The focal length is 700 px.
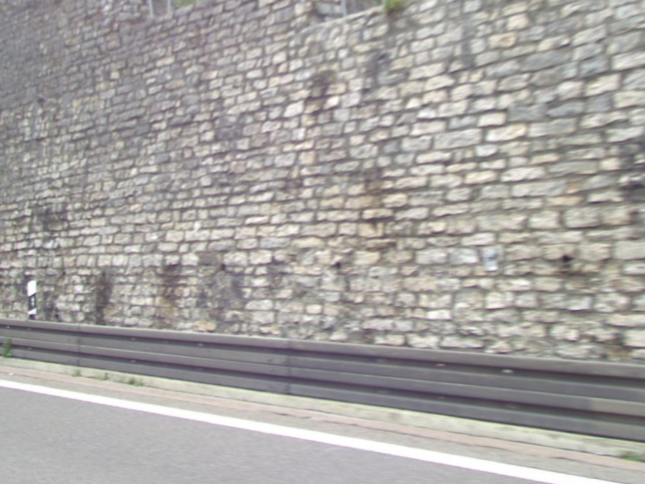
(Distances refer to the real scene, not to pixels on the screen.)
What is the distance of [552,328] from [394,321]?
1.69 meters

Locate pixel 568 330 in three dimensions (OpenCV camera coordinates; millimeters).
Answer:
(2287, 824, 6891)

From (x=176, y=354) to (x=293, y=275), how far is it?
1862mm

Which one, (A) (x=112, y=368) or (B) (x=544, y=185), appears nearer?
(B) (x=544, y=185)

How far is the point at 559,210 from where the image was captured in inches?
282

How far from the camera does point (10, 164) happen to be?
13.2 meters

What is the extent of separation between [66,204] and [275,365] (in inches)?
235

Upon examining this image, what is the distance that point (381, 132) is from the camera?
28.3 ft

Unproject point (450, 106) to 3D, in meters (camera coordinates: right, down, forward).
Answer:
(1.42, -1.48, 8.19)

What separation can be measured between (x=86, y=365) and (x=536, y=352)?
6.40 meters

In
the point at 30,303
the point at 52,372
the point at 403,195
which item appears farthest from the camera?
the point at 30,303

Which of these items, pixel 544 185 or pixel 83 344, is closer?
pixel 544 185

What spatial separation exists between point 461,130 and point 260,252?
2.95m

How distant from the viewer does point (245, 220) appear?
957cm

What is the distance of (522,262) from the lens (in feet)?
23.9

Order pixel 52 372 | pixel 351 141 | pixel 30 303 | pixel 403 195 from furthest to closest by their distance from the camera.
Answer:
1. pixel 30 303
2. pixel 52 372
3. pixel 351 141
4. pixel 403 195

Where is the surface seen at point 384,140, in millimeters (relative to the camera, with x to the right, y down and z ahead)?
(717, -1174, 8564)

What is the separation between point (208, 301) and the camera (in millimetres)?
9566

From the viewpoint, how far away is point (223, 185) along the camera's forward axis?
9917mm

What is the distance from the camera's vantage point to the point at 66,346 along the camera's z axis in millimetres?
10380

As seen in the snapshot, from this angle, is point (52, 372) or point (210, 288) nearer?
point (210, 288)

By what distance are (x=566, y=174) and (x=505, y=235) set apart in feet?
2.65

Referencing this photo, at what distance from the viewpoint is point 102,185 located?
451 inches
